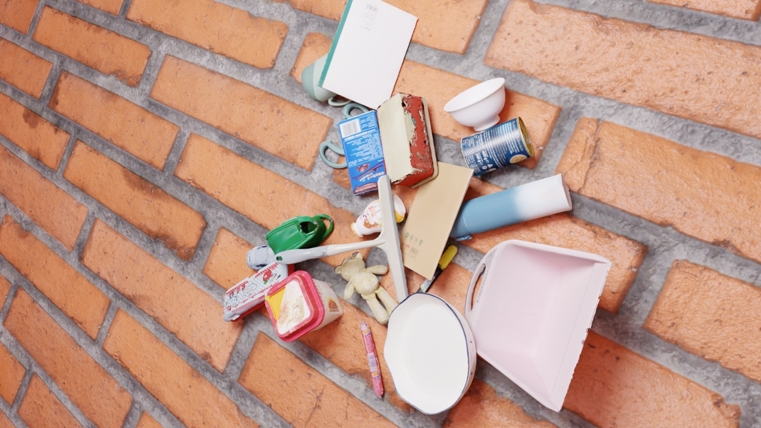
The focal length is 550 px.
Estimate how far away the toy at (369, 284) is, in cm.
106.6
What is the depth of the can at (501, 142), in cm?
97.2
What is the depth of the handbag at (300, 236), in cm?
111.3
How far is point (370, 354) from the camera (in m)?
1.048
